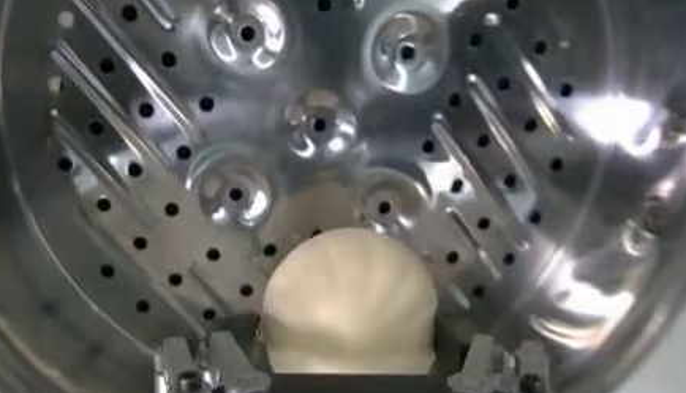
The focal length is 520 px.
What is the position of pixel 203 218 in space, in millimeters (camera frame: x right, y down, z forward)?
(-65, 10, 238)

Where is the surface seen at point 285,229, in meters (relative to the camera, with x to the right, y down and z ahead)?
(-0.028, 0.016, 0.243)

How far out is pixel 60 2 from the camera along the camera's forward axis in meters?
0.208

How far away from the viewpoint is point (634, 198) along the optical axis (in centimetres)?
23.5

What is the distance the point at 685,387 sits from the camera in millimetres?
483

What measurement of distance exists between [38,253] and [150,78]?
0.290ft

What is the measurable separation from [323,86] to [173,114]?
0.222 feet

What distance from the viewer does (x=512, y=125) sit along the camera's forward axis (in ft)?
0.808

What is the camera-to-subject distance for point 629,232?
0.234m

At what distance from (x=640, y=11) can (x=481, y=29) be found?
0.063 m

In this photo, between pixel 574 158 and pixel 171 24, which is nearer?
pixel 171 24

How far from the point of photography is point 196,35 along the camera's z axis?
0.219m

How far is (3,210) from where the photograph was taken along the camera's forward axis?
206 millimetres

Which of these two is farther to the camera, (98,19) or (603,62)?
(603,62)

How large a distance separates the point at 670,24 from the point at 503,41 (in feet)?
0.208

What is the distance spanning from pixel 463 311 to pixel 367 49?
0.139m

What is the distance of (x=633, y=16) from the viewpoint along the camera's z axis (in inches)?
8.77

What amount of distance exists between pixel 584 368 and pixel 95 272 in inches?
9.27

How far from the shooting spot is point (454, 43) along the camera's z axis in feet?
0.770

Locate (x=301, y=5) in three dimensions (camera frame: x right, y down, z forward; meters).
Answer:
(-0.018, -0.082, 0.222)

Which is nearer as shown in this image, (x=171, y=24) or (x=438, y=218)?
(x=171, y=24)
